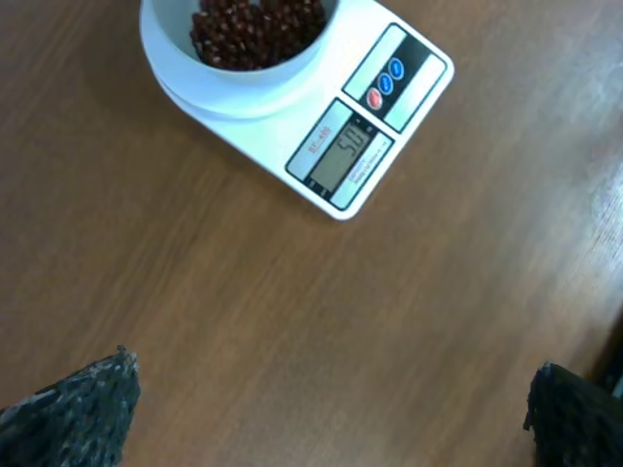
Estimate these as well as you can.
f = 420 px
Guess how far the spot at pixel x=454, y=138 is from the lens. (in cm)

Looks like 32.9 cm.

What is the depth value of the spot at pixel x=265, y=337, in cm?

About 32.5 cm.

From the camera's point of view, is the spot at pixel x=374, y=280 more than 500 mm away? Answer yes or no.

No

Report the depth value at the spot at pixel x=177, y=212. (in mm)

About 338 mm.

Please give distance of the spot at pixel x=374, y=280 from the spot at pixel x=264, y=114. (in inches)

That's roughly 5.8 in.

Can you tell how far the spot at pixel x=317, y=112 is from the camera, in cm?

31.4 cm.

